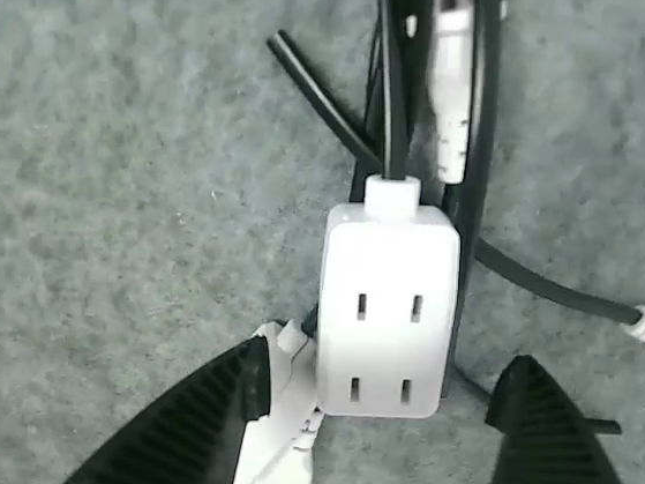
length of the plug @ column 392, row 248	5.6 centimetres.
the plug @ column 392, row 248 width (real)	3.0 centimetres.
